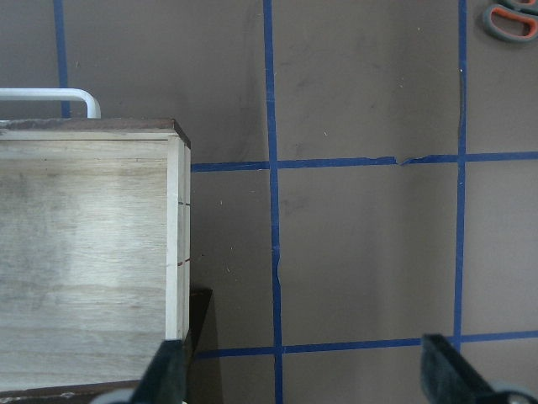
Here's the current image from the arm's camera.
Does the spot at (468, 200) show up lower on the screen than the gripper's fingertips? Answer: No.
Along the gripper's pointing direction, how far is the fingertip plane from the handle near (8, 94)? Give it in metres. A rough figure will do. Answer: That'd be 0.19m.
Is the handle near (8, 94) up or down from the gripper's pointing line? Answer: It's up in the gripper's frame.
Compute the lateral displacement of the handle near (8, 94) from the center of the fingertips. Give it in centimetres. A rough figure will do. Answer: Close to 24cm to the left.
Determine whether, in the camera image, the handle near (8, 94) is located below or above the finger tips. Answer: The handle near (8, 94) appears above the finger tips in the camera image.
